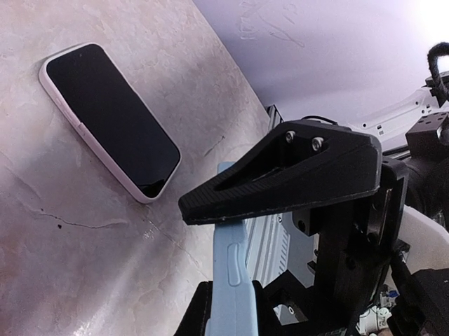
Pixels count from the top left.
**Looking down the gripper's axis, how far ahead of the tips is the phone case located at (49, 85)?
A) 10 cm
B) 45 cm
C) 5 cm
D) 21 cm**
A)

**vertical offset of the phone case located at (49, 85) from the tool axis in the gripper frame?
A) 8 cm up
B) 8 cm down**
A)

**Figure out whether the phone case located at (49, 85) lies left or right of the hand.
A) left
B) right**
A)

